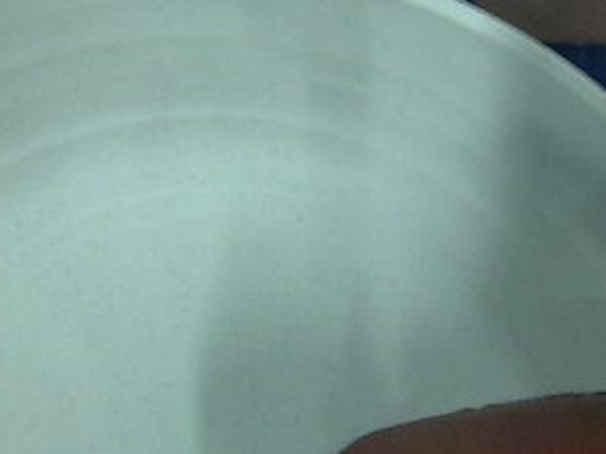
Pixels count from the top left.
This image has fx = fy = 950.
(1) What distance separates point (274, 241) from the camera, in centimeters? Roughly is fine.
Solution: 17 cm
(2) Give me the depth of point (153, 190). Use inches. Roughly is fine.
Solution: 6 in
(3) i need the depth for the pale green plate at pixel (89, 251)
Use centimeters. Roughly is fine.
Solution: 17 cm
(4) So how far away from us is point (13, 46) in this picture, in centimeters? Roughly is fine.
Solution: 15 cm
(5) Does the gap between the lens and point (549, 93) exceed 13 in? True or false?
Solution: false
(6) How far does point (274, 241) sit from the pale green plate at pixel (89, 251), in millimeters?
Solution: 31 mm
